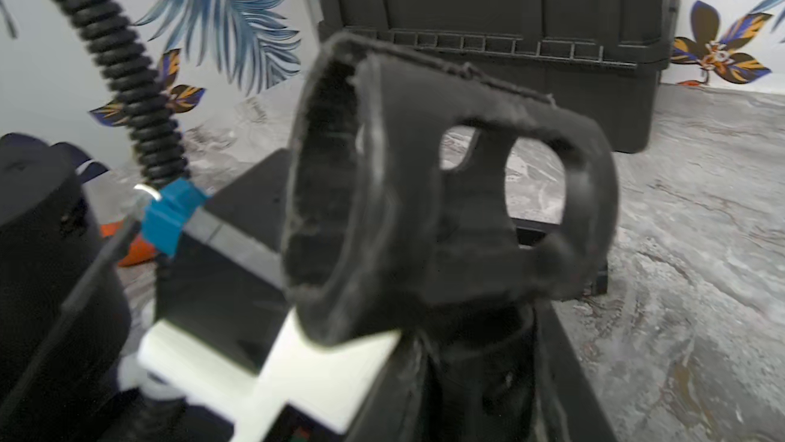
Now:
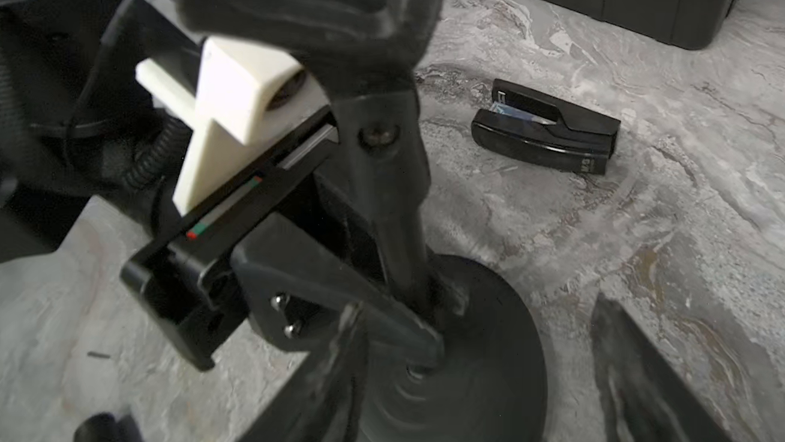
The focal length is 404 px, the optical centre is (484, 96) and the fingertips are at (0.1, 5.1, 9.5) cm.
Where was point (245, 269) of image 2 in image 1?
out of view
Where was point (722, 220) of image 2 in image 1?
[729, 312]
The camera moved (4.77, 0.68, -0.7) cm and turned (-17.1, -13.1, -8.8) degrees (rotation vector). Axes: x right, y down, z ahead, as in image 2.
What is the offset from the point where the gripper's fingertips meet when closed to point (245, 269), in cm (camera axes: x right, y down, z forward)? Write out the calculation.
In image 1: out of view, so can't triangulate
Estimated depth ≈ 13.9 cm
Right of the camera ≈ -8.2 cm
Down from the camera ≈ 5.6 cm
From the fingertips = (right, down, depth) − fingertips = (-8.2, 5.6, 13.9) − (0.1, 5.1, 9.5) = (-8.3, 0.5, 4.4) cm
Between the fingers? no
